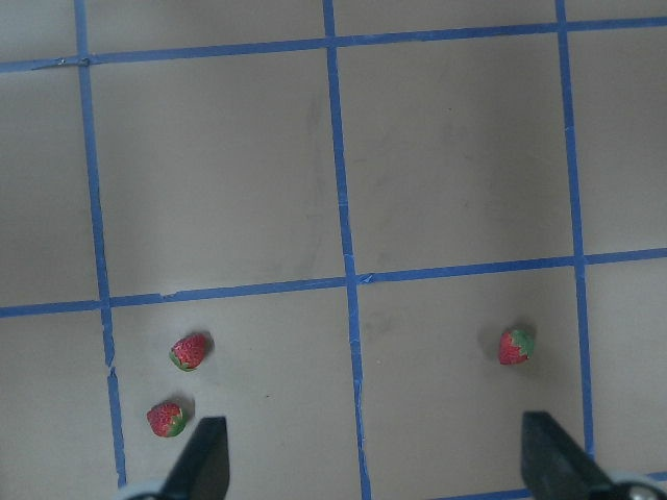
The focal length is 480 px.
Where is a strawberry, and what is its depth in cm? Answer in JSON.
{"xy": [517, 344], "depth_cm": 46.9}
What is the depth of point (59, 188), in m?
0.473
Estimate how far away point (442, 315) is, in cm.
49.6
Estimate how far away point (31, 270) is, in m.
0.474
